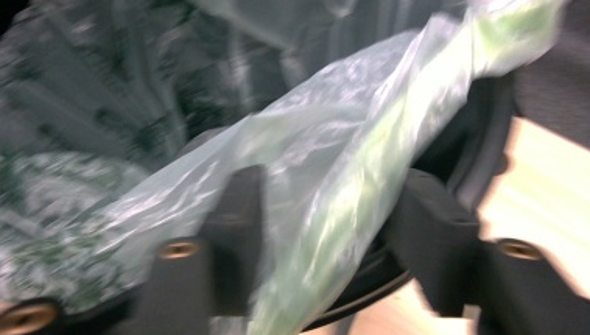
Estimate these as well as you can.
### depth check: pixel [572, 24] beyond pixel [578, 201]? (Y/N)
Y

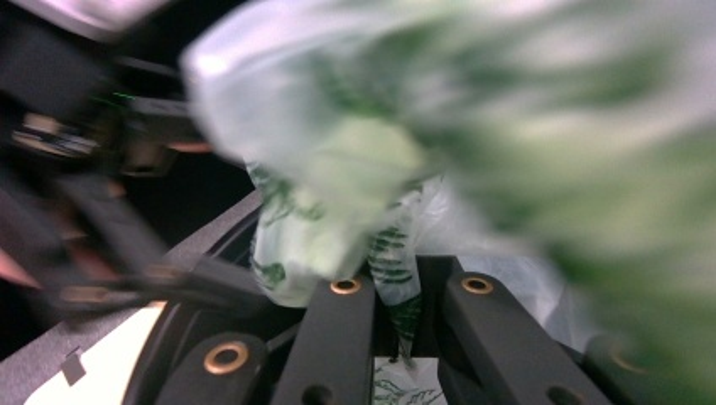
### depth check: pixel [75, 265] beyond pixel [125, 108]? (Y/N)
N

